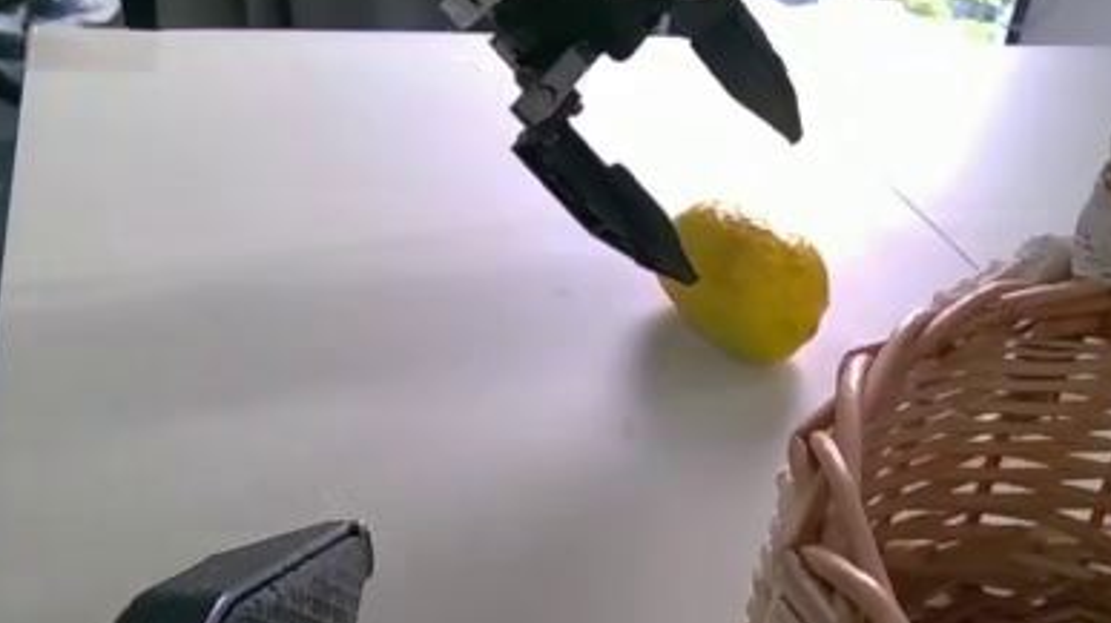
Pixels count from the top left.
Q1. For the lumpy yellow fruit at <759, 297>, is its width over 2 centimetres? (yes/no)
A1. Yes.

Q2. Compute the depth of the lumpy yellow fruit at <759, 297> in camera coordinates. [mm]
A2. It's about 402 millimetres away.

